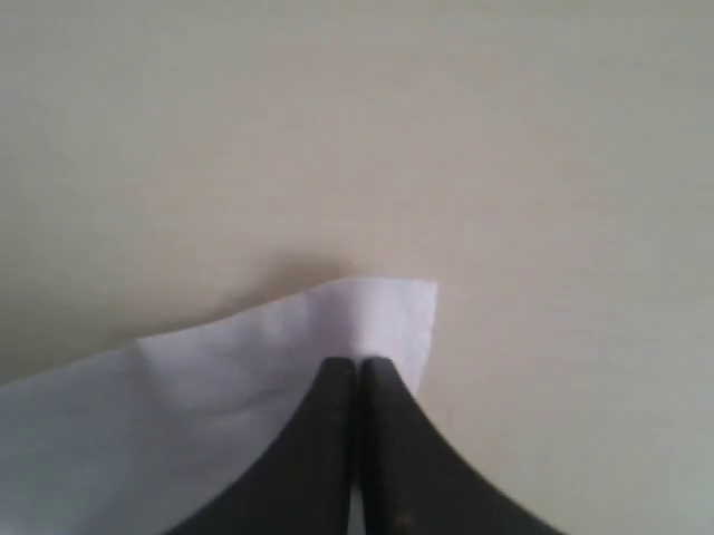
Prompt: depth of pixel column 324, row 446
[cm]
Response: ~8.1 centimetres

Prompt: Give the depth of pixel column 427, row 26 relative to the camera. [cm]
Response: ~15.1 centimetres

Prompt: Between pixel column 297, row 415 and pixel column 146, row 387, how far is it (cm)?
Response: ~6.4 centimetres

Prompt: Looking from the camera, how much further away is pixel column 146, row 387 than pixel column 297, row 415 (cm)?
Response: ~4.7 centimetres

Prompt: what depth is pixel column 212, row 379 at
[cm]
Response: ~13.8 centimetres

